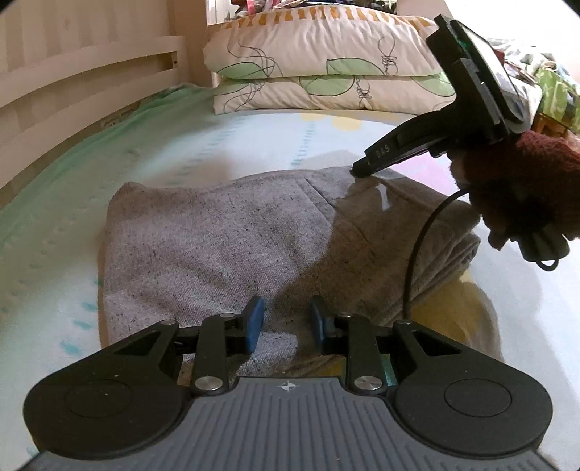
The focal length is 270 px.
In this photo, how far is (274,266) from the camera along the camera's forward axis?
167 millimetres

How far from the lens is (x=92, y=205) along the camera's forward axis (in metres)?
0.30

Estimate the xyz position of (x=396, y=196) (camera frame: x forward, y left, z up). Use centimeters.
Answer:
(21.2, -9.3, 3.4)

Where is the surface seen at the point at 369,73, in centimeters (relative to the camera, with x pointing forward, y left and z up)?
(51.5, -19.5, 38.0)

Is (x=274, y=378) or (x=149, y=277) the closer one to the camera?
(x=274, y=378)

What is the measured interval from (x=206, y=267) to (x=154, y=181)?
9.44 inches

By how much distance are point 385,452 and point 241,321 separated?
0.08 meters

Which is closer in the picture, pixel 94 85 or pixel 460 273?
pixel 460 273

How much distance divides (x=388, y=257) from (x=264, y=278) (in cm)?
8.0

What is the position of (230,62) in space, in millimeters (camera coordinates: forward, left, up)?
(518, 128, 406)

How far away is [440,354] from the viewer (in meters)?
0.07

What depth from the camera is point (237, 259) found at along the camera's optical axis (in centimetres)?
17.2

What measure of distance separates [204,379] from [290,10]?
73.9 cm

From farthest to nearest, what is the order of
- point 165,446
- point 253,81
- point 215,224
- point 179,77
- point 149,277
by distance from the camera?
point 179,77 > point 253,81 > point 215,224 > point 149,277 > point 165,446

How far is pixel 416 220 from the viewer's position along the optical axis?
17.5 centimetres

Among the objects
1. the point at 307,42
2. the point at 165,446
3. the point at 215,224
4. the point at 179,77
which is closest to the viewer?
the point at 165,446

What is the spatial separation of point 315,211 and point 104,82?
77.1 cm

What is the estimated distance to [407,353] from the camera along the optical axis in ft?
0.23

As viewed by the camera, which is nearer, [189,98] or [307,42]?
[307,42]

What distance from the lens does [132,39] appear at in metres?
0.58

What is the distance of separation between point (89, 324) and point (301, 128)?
451 mm

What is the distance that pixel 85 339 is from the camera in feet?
0.50

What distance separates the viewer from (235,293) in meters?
0.15
